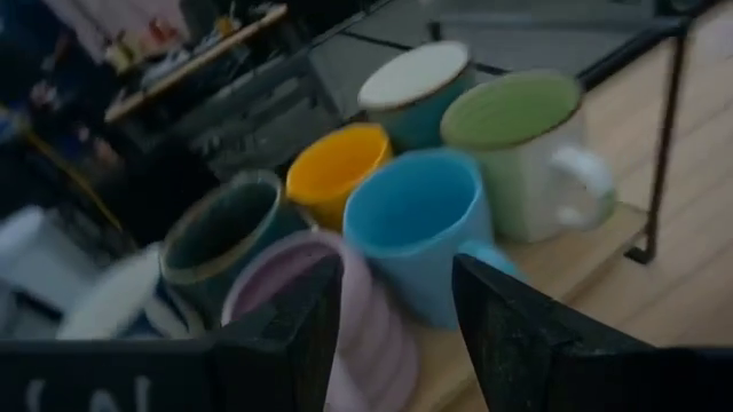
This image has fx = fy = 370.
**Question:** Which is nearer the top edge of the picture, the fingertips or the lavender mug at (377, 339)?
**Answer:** The fingertips.

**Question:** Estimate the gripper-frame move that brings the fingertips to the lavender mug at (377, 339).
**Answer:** 0.2 inches to the left, 3.0 inches down, 2.6 inches forward.

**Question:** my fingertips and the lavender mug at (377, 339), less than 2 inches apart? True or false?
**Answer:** False.

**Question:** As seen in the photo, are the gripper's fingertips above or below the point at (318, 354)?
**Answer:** Above.

